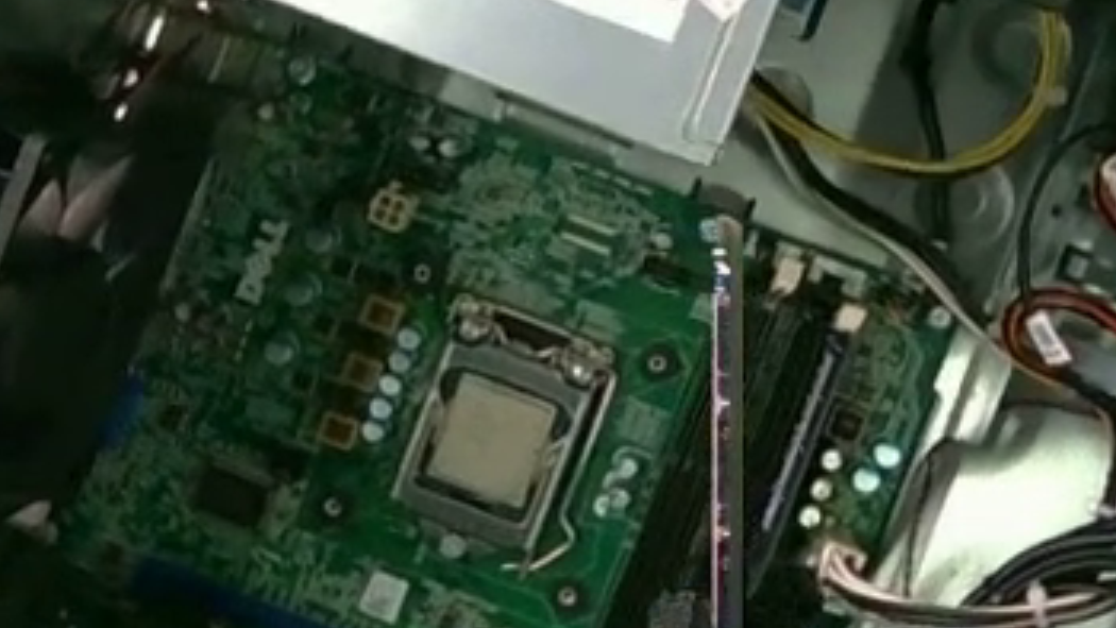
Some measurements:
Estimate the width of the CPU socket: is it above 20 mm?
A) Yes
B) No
A)
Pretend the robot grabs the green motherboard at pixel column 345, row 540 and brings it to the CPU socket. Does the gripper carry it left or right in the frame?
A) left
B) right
B)
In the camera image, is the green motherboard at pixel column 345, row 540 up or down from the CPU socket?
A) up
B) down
B)
